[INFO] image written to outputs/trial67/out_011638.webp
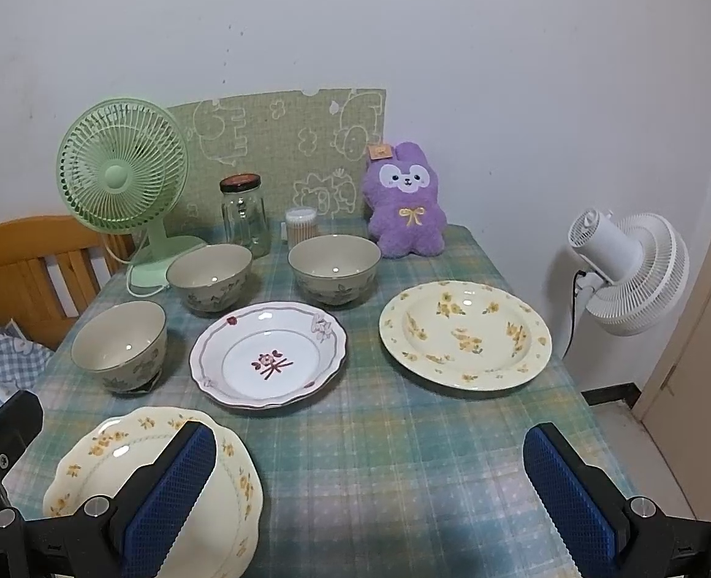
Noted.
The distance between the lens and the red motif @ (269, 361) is 41.8 centimetres.
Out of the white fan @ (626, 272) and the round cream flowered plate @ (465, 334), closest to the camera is the round cream flowered plate.
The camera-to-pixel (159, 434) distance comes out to 30.7 centimetres.
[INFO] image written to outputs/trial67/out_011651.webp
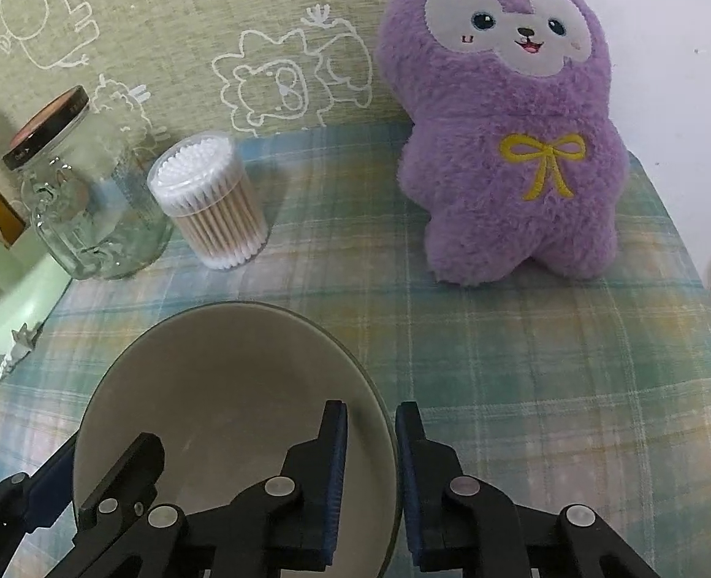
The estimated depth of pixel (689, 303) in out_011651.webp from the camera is 17.0 centimetres.
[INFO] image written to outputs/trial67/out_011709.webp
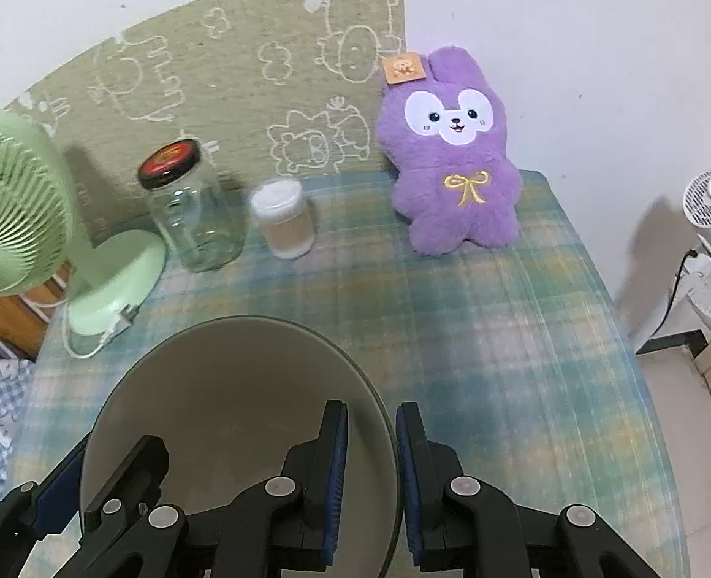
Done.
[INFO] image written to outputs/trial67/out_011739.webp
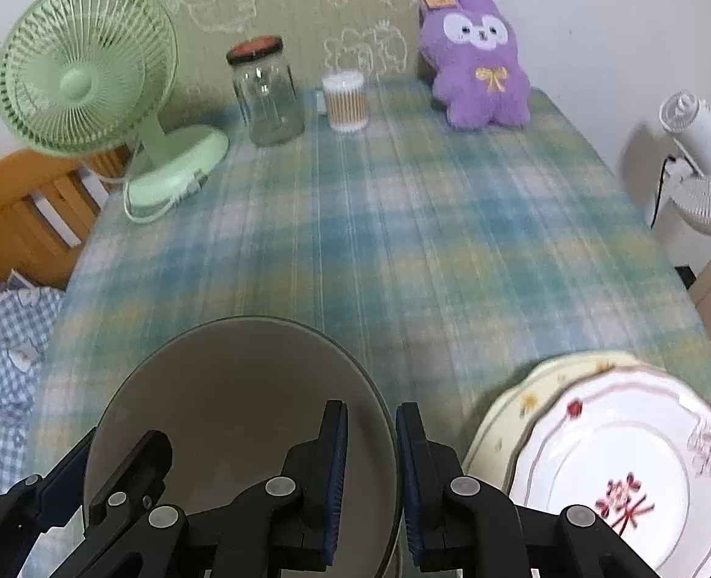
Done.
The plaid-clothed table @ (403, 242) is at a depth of 34.6 centimetres.
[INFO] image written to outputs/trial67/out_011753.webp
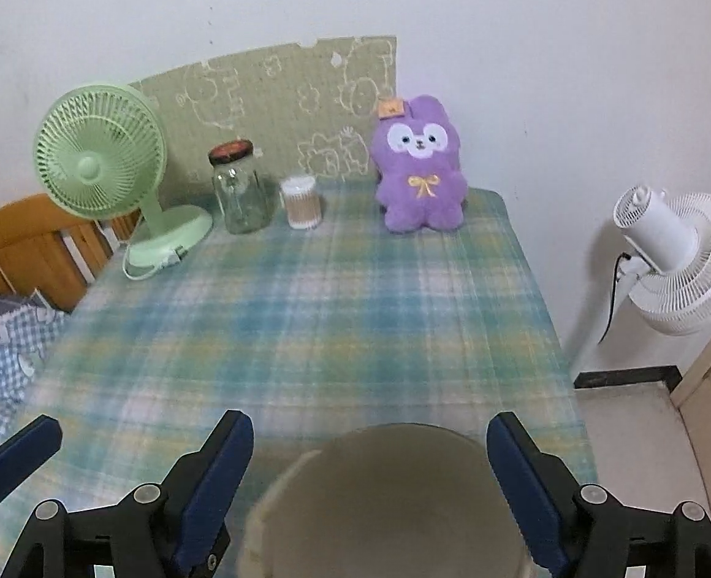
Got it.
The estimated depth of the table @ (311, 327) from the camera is 42.8 centimetres.
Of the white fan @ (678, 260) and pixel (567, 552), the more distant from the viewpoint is the white fan @ (678, 260).
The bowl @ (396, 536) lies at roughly 15.4 centimetres from the camera.
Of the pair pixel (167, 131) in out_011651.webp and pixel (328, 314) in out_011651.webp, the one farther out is pixel (167, 131) in out_011651.webp.
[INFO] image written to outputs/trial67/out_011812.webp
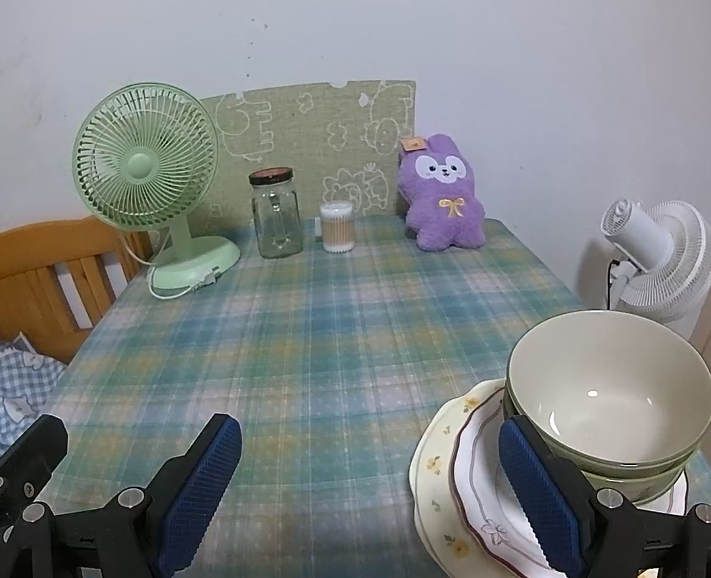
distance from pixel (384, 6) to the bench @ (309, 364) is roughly 61.0 centimetres
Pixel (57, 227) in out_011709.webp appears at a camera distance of 26.6 centimetres.
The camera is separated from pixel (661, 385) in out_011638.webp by 99.3 centimetres.
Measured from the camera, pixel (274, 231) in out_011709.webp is 37.7 centimetres away.
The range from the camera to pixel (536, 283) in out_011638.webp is 87.9 centimetres.
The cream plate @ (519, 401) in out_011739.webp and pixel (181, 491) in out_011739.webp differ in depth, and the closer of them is pixel (181, 491) in out_011739.webp.
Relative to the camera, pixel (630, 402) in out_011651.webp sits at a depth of 14.9 centimetres.
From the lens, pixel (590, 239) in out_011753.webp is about 70.1 centimetres away.
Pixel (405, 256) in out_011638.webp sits 64.7 centimetres from the camera.
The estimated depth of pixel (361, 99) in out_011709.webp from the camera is 40.4 centimetres.
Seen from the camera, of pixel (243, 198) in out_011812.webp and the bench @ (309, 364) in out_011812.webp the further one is pixel (243, 198) in out_011812.webp.
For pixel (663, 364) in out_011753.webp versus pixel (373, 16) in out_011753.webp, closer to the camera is pixel (373, 16) in out_011753.webp.
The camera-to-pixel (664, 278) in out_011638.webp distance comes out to 54.0 centimetres.
